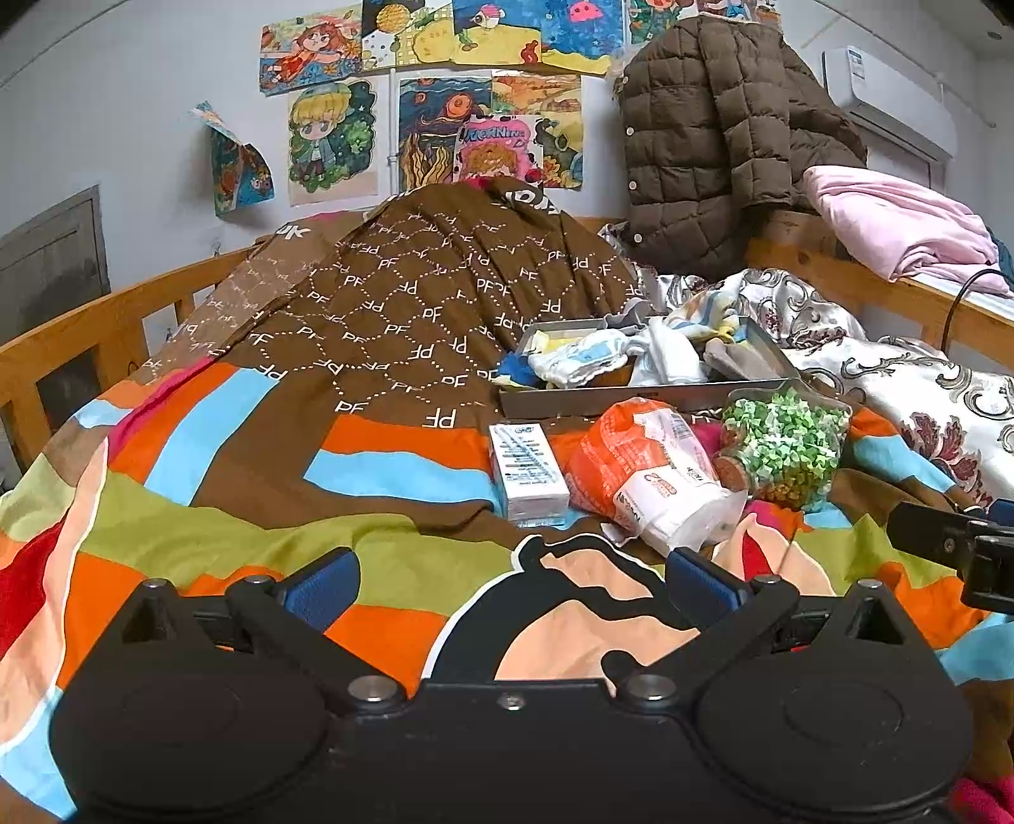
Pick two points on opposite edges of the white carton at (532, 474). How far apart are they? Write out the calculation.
Actual size ~ 5.7 cm
Edge pixels: (494, 480), (559, 470)
Size in pixels = sqrt((559 - 494)**2 + (480 - 470)**2) = 66 px
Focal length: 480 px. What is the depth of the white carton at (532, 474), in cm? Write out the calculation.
Distance = focal length * actual size / size in pixels = 480 * 5.7 / 66 = 41.5 cm
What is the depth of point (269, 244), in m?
0.973
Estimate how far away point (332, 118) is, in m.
1.044
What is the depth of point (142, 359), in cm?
56.7
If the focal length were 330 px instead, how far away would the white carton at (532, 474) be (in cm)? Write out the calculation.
Distance = focal length * actual size / size in pixels = 330 * 5.7 / 66 = 28.5 cm
